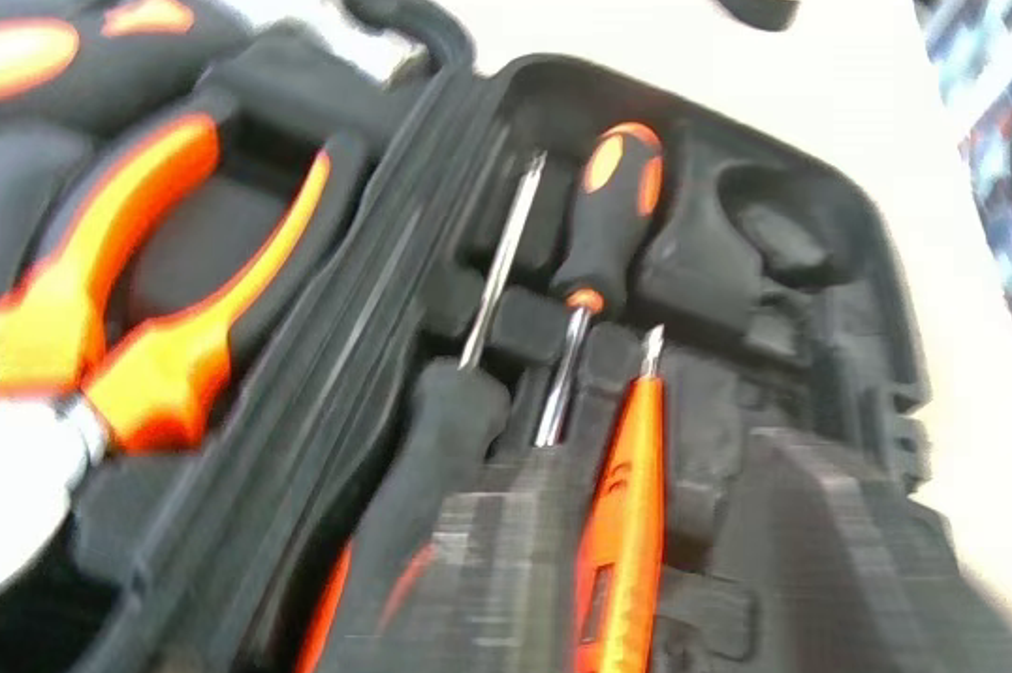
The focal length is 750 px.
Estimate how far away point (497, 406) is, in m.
0.16
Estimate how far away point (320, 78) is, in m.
0.20
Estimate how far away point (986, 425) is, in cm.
25.3
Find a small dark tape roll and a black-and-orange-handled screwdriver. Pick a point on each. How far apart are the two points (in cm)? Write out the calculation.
Small dark tape roll: pixel (770, 12), depth ≈ 36.2 cm
Black-and-orange-handled screwdriver: pixel (616, 202), depth ≈ 21.3 cm
Gap across the image ≈ 16.0 cm
Depth gap = 36.2 − 21.3 = 14.9 cm
Total distance = √(gap across the image² + depth gap²) = √(16.0² + 14.9²) = 21.9 cm
